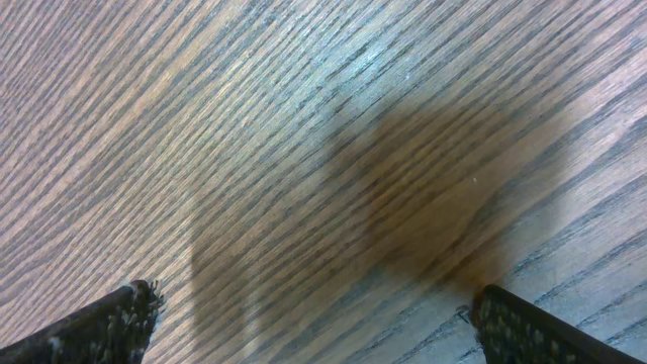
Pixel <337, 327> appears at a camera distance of 0.11 m.
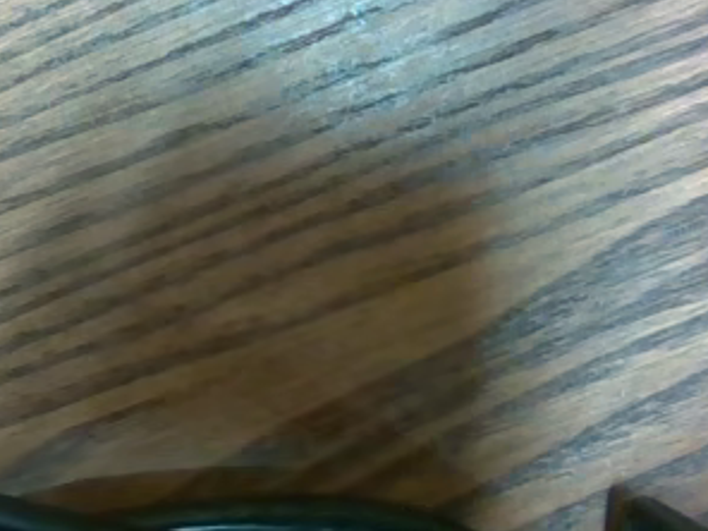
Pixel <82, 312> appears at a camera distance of 0.10 m.
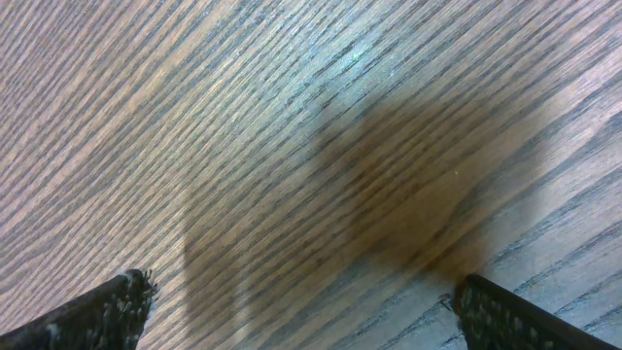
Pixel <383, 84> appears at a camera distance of 0.10 m.
